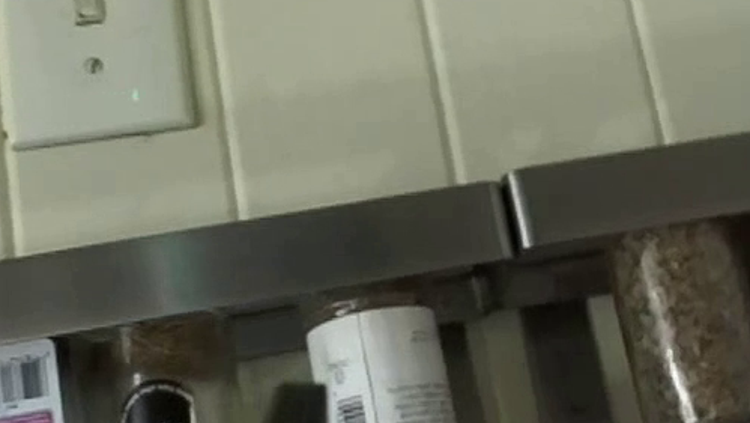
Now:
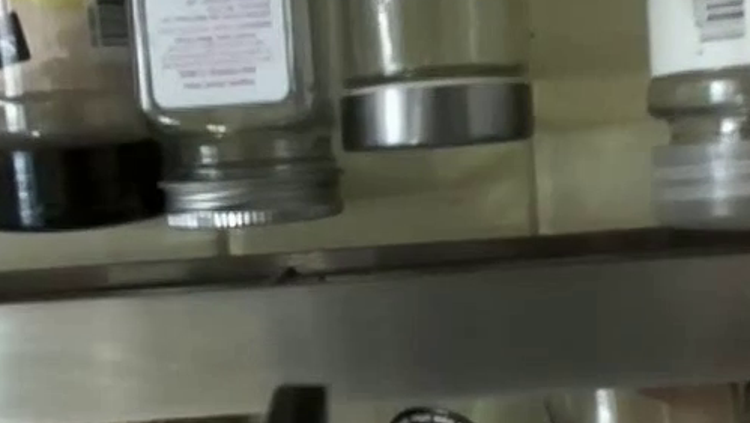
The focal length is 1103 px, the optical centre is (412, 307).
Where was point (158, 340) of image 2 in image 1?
out of view
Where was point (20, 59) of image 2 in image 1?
out of view
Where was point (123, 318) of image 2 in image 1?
out of view
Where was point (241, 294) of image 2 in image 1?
out of view
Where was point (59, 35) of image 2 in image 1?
out of view
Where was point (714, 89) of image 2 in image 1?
out of view
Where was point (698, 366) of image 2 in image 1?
out of view
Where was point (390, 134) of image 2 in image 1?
out of view
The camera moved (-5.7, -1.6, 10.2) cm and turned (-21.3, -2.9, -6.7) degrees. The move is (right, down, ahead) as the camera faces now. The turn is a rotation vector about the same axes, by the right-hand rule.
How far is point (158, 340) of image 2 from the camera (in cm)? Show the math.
Match in image 1: out of view, so can't triangulate
Estimated depth ≈ 21.0 cm
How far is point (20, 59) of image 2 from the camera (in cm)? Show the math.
Match in image 1: out of view, so can't triangulate
Estimated depth ≈ 24.2 cm
